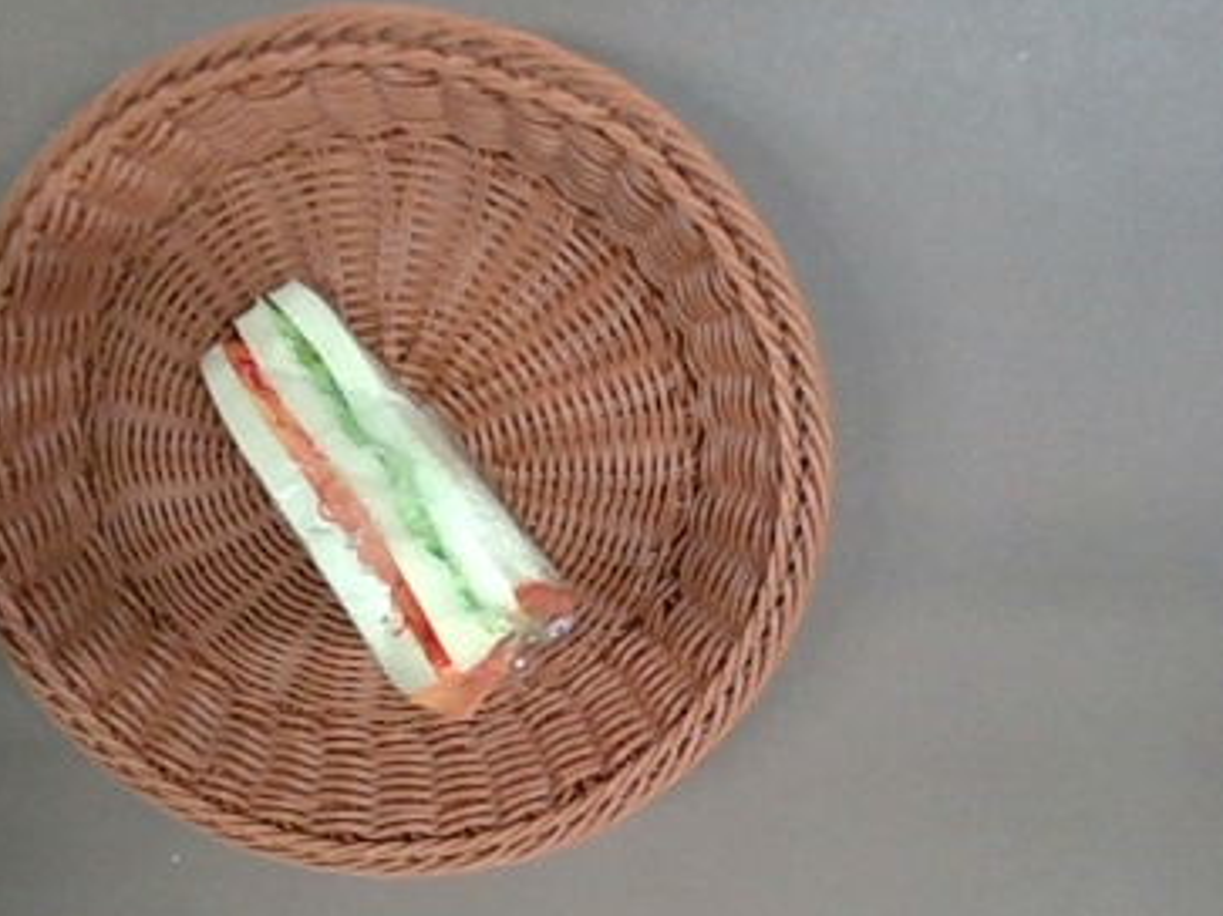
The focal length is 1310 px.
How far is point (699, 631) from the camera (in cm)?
45.6
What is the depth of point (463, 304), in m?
0.440
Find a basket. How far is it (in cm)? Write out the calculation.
Position in the image: (513, 223)
Edge pixels: (384, 8), (384, 870)
Size in pixels = 870 - 8 = 862 px
Real size ~ 28.8 cm
Distance = focal length * real size / size in pixels = 1310 * 28.8 / 862 = 43.8 cm
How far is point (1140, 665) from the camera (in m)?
0.483
